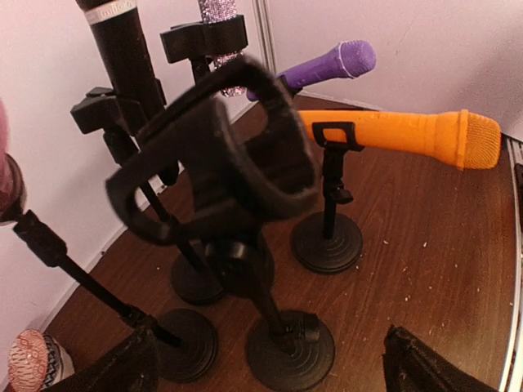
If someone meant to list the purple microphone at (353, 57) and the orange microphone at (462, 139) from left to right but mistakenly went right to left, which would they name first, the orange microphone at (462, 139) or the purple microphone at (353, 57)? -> the orange microphone
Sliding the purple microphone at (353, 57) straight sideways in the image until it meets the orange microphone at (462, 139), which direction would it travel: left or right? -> right
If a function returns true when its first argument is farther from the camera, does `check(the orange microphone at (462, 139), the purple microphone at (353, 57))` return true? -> no
